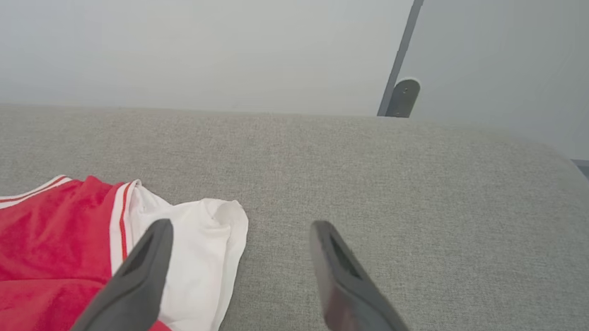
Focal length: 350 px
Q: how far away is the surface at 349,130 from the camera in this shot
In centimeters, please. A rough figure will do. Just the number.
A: 40
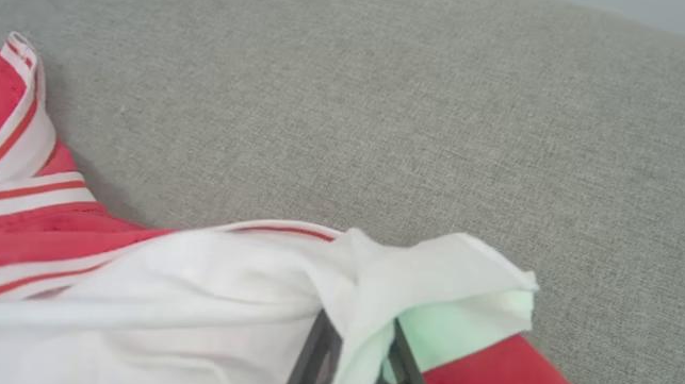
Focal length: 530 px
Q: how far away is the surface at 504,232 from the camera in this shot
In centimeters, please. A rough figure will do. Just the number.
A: 22
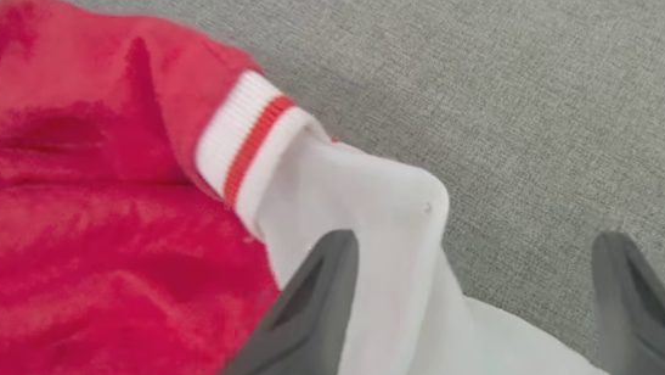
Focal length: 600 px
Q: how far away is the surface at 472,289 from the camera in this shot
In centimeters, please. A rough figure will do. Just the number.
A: 18
